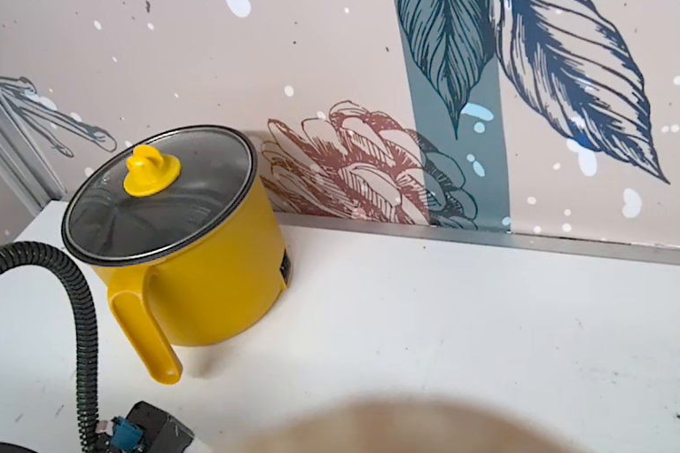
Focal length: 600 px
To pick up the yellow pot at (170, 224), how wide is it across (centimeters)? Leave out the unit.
14.7
